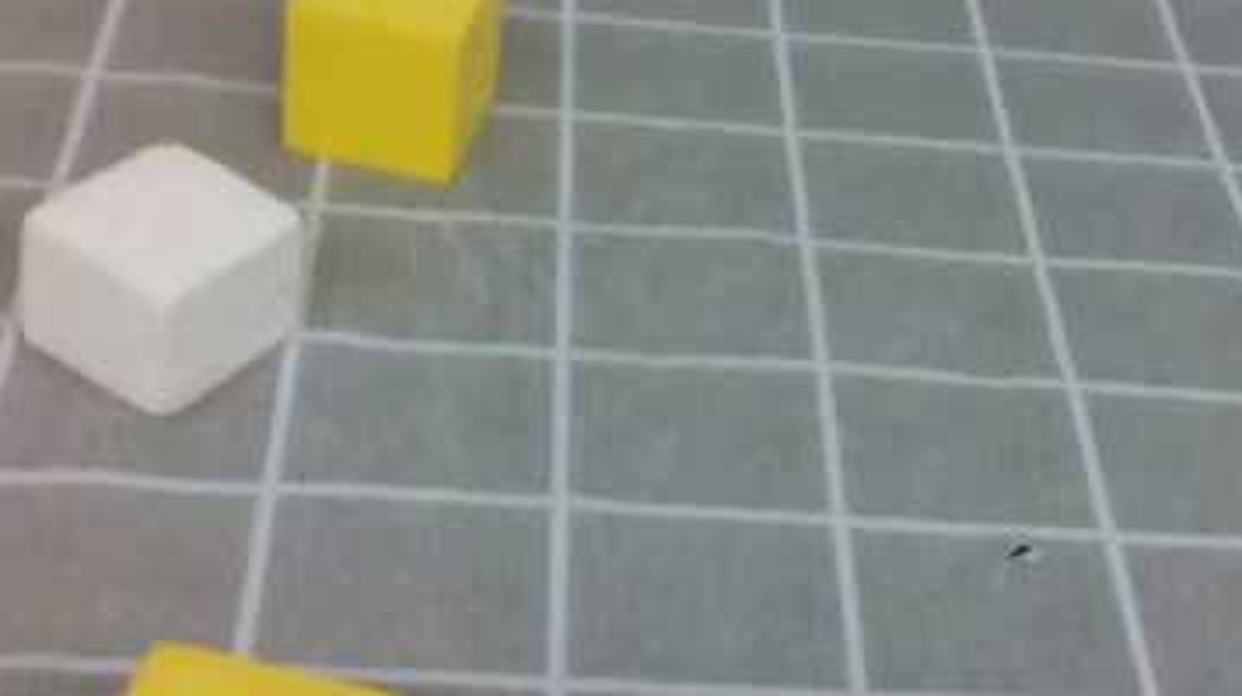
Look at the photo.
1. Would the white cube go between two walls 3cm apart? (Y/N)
N
